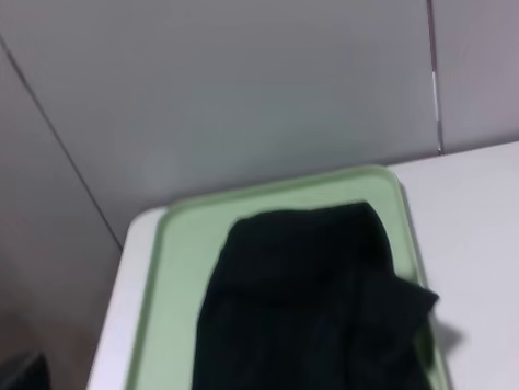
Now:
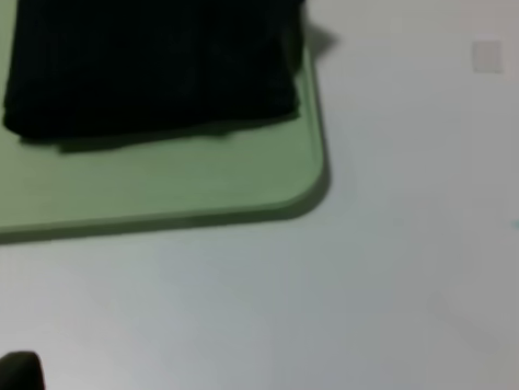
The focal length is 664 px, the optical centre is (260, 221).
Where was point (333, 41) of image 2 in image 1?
[460, 337]
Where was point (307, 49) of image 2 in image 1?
[437, 349]
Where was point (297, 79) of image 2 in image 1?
[431, 376]
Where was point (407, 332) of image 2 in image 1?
out of view
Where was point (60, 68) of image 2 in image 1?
[232, 388]
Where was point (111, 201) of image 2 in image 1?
out of view
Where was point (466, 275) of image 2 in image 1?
out of view
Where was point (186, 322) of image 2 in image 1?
out of view
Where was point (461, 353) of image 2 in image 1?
out of view
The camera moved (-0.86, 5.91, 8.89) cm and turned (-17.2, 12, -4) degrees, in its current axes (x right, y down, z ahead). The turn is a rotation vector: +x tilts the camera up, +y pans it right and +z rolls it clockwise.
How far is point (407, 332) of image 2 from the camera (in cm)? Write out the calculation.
In image 1: out of view, so can't triangulate
Estimated depth ≈ 36.3 cm
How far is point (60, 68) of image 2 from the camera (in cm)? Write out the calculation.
In image 1: (232, 388)
Lens distortion: small
Without the rotation = (232, 388) rotated by (17.2, -12, 4) degrees = (87, 179)
Parallax in y = 179 − 68 = 111 px
Pixels from centre = 179 − 221 = -42 px
Depth = (focal length × move down − pixels from centre × move ahead) ÷ parallax = (664 × 5.91 − (-42) × 8.89) ÷ 111 = (3924.24 − (-373.38)) ÷ 111 = 4297.62 ÷ 111 = 38.7 cm
